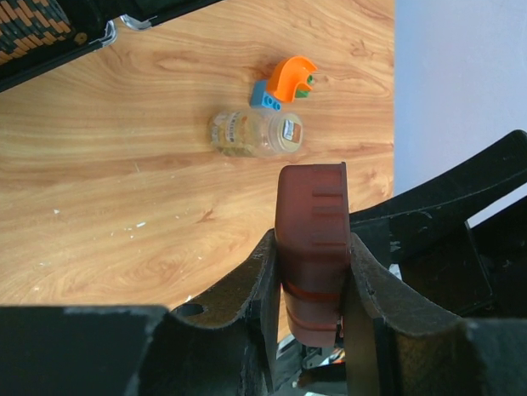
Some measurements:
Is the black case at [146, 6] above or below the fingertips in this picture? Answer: Above
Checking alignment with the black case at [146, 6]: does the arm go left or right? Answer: Left
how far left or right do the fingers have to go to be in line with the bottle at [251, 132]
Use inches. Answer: Left 2.5 inches
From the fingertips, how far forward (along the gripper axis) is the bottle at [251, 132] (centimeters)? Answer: 19.0 centimeters
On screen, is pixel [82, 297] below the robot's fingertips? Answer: Yes
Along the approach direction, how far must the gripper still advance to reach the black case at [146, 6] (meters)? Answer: 0.200 meters
